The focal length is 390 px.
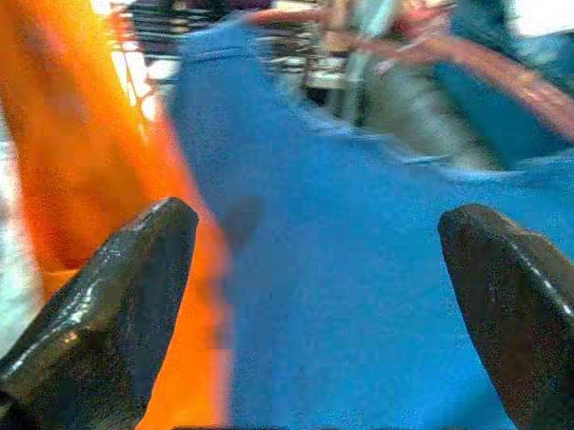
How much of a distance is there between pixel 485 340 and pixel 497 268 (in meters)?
0.017

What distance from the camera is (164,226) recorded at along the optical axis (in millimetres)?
81

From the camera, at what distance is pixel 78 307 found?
2.39 inches

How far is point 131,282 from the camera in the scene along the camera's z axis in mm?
66

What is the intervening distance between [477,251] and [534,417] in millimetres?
33

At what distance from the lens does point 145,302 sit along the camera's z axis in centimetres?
7.1

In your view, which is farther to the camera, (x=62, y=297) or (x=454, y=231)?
(x=454, y=231)

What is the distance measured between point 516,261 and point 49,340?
0.259ft

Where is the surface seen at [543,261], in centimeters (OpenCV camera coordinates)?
(4.6, 0.8, 6.9)

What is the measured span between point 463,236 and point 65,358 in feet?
0.278

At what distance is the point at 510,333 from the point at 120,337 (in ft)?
0.230

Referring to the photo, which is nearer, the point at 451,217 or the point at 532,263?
the point at 532,263

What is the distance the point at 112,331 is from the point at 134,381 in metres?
0.015

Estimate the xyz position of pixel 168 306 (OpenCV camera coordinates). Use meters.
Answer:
(-0.026, 0.020, 0.084)

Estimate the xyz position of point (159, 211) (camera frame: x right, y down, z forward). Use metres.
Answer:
(-0.028, -0.001, 0.086)

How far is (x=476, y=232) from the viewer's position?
0.286 ft

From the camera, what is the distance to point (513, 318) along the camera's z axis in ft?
0.240

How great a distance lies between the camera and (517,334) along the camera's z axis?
0.072 m

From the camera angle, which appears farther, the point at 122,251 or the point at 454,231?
the point at 454,231

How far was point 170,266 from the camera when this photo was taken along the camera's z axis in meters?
0.086

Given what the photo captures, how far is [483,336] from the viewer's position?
0.085 m
